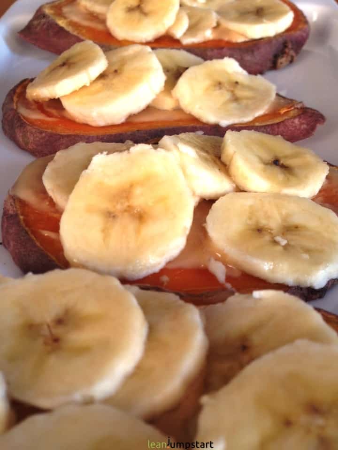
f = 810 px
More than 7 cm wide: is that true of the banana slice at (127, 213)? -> nope
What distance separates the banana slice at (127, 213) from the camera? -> 18.5 cm
